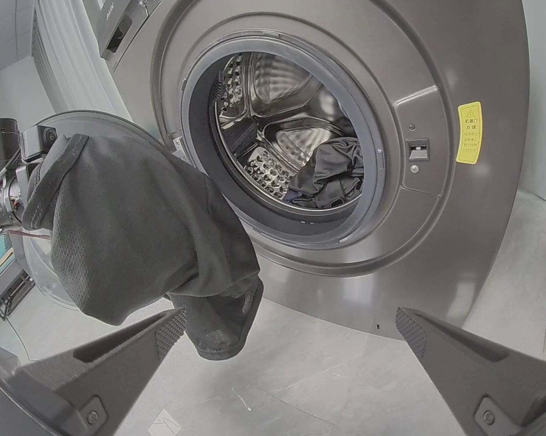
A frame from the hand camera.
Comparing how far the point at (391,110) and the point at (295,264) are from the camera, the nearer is the point at (391,110).
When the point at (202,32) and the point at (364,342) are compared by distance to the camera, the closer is the point at (202,32).
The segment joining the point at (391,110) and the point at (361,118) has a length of 1 in.
